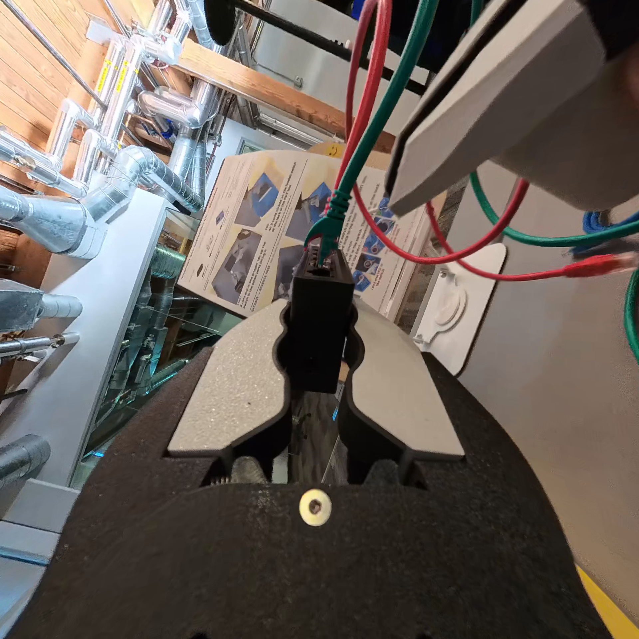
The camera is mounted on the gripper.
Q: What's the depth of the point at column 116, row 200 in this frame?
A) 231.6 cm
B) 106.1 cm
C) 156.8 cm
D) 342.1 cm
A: A
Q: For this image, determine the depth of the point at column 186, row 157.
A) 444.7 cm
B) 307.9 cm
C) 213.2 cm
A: B
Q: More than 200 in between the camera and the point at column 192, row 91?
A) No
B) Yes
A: A
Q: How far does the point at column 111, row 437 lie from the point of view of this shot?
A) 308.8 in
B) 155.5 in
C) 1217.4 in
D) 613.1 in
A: B
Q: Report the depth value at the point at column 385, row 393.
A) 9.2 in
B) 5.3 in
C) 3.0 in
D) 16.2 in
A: C
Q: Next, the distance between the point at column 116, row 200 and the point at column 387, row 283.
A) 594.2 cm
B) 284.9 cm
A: B
